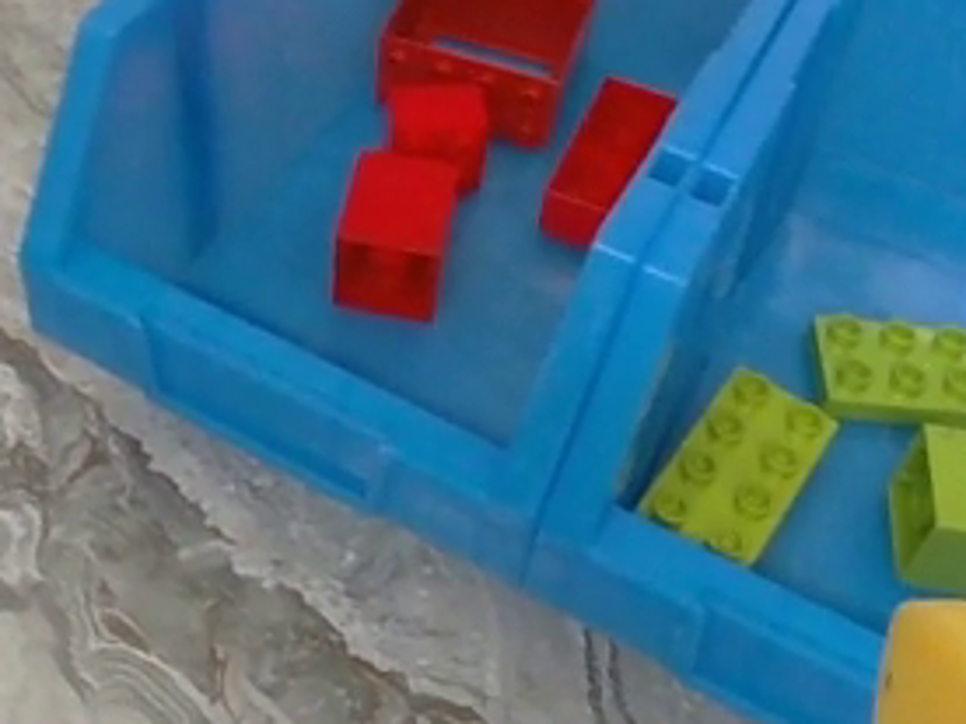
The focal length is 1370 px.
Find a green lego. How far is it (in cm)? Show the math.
Location: (743, 459)
Opposite edges: (686, 434), (794, 500)
Span in the image = √((794 - 686)² + (500 - 434)²) = 127 px
Real span ≈ 3.2 cm
Depth = focal length · real span / span in the image = 1370 · 3.2 / 127 = 34.5 cm
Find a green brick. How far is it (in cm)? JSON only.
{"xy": [953, 526], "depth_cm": 34.3}
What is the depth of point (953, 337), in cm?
41.0
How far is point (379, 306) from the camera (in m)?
0.418
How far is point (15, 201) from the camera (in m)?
0.451
